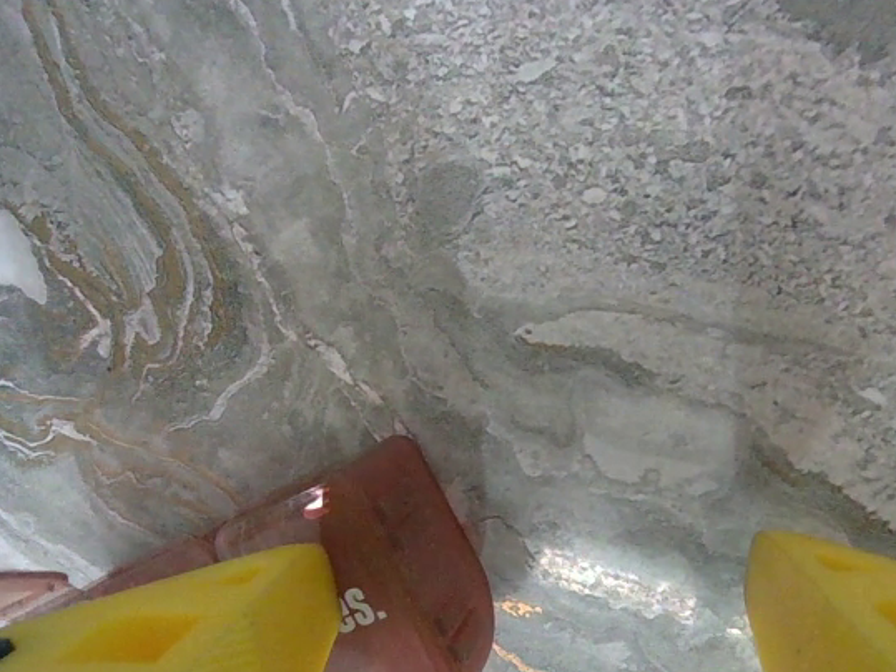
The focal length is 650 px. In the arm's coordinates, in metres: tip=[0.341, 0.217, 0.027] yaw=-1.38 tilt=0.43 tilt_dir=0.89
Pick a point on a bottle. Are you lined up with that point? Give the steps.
Bottle: pixel (413, 646)
Going straight down, the gripper lands at: (560, 528)
Gap right in the image ≈ -0.017 m
Gap up in the image ≈ -0.011 m
Image right, in the arm's axes = (cos(yaw), sin(yaw)) = (cos(-1.38), sin(-1.38)) = (0.190, -0.982)
Image up, in the arm's axes = (-sin(yaw), cos(yaw)) = (0.982, 0.190)
Move = gap right · image right + gap up · image up = -0.017 · (0.190, -0.982) + (-0.011) · (0.982, 0.190) = (-0.014, 0.015) m
Target = tip + move = (0.341, 0.217) + (-0.014, 0.015) = (0.327, 0.232) m
Length of the move = √((-0.014)² + 0.015²) = 0.021 m
Lined up (within 0.02 m)? 0.021 ≥ 0.02, so no
